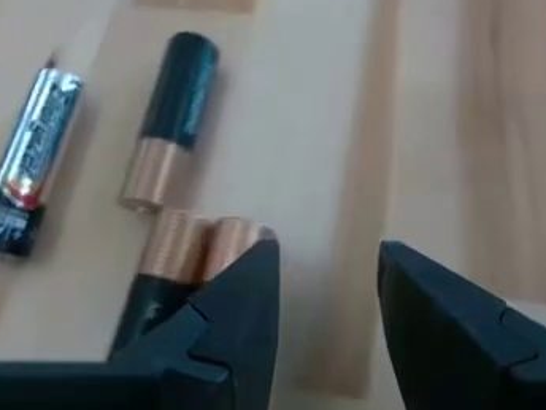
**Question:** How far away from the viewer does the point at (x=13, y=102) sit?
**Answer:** ~14.4 centimeters.

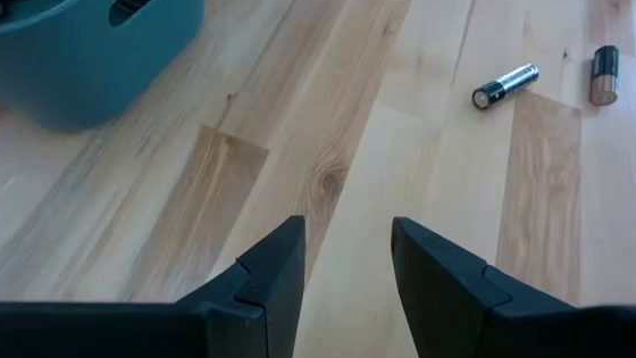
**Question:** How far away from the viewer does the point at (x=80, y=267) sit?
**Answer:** ~16.0 centimeters.

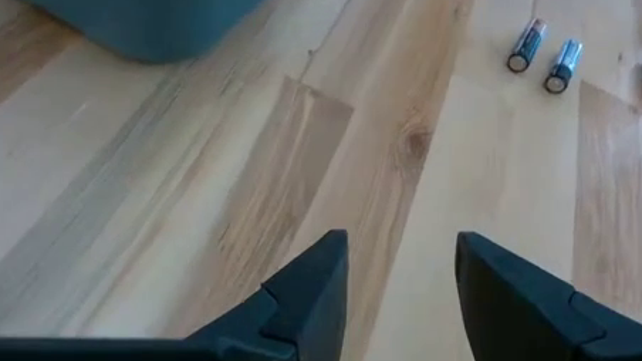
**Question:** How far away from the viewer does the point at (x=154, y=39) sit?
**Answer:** ~20.6 centimeters.

